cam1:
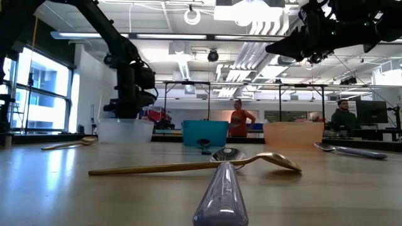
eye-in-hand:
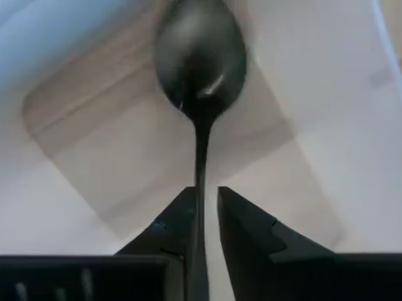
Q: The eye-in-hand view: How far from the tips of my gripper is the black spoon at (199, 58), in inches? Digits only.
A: 2.3
